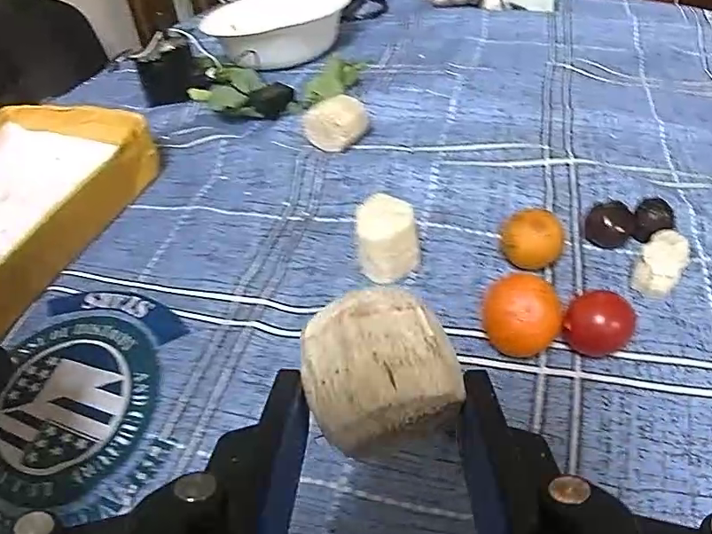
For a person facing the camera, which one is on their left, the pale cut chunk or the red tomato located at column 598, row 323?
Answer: The red tomato.
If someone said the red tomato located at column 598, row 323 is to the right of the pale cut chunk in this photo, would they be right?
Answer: Yes.
